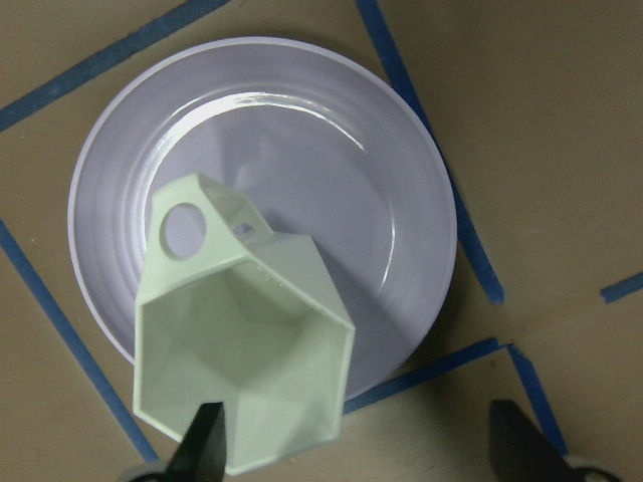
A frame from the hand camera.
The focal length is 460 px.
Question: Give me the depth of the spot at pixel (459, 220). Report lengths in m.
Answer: Depth: 0.257m.

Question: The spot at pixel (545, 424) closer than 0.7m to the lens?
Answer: yes

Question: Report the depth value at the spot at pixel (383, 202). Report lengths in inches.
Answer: Approximately 9.8in.

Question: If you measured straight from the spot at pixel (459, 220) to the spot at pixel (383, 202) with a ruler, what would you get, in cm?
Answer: My estimate is 4.5cm.

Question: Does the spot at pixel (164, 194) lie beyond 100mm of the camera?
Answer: yes

